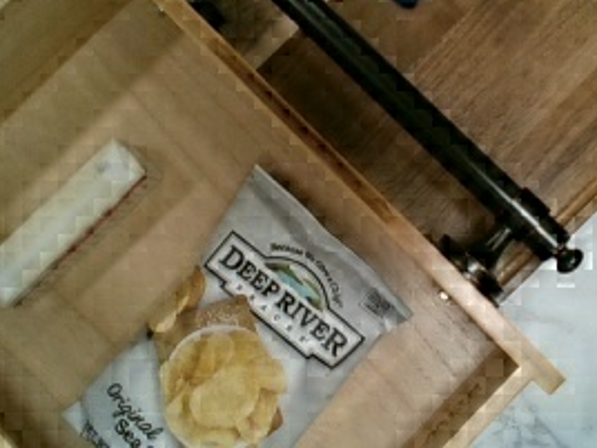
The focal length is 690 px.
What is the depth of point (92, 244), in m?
0.44
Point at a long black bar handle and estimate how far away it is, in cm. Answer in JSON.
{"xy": [388, 92], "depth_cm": 38.6}
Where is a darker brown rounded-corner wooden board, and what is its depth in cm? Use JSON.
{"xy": [589, 79], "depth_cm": 45.0}
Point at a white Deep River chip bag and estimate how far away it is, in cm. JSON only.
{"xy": [252, 348], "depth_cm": 39.1}
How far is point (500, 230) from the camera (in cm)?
37.2
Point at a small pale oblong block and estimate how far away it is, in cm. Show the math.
Pixel: (61, 224)
Endpoints: (43, 205), (77, 240)
Size in pixels = √((77 - 43)² + (240 - 205)²) = 49 px
Actual size ≈ 2.9 cm
Distance = focal length × actual size / size in pixels = 690 × 2.9 / 49 = 40.8 cm
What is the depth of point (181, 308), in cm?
40.0
